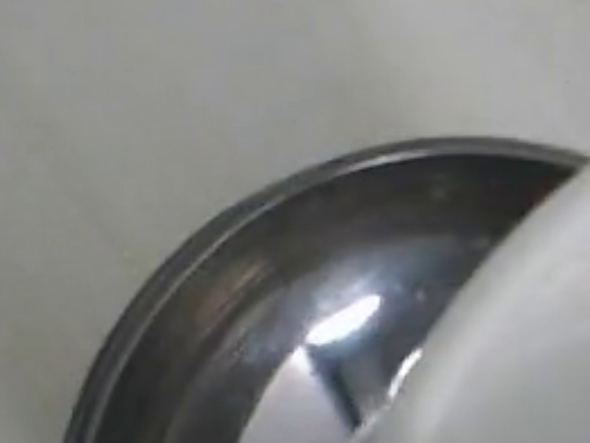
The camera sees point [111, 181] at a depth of 25.3 centimeters.
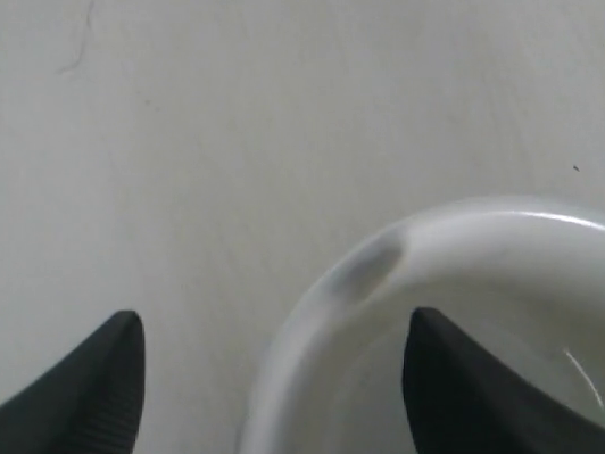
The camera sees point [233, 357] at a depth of 16.4 centimeters.
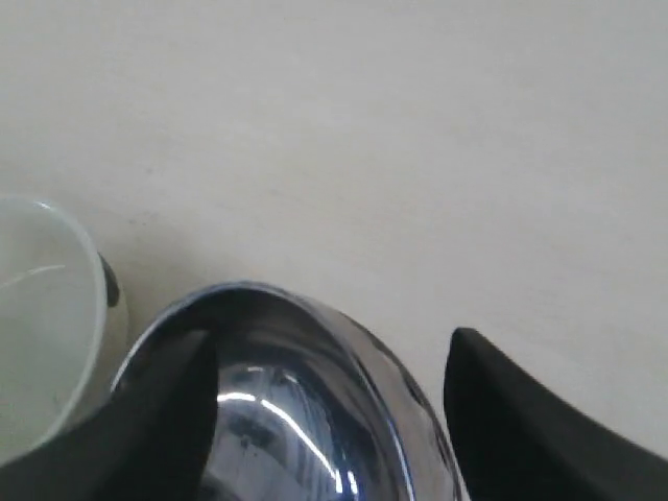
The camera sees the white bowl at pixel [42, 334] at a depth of 27.9 centimeters.
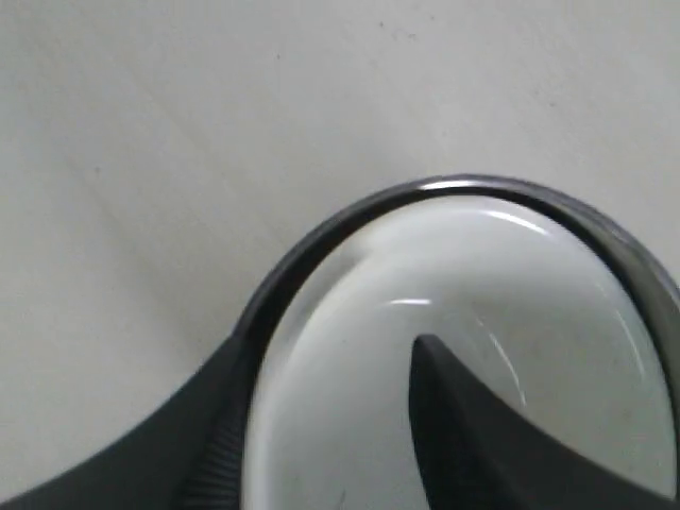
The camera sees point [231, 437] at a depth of 9.1 centimeters.
